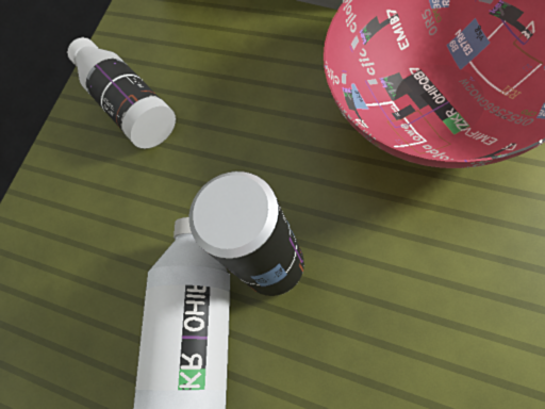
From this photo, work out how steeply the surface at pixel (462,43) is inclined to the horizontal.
Approx. 38 deg.
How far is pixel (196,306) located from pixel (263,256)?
Approx. 8.3 centimeters.
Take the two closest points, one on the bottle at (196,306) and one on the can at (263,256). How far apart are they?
Approx. 0.6 centimeters.
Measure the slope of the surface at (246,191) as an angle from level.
Approx. 0 deg.
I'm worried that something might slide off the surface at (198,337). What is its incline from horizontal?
Approx. 38 deg.
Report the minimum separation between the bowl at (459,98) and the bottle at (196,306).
Approx. 13.6 centimeters.
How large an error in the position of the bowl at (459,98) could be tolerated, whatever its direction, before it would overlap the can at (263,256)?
Approx. 8.6 centimeters.
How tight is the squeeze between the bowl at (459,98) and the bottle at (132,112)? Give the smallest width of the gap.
Approx. 15.4 centimeters.
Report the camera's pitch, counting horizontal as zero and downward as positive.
Approx. 66 deg.
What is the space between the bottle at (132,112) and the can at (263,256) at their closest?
Approx. 14.7 centimeters.
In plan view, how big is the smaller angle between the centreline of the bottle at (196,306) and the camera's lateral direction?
Approx. 90 deg.
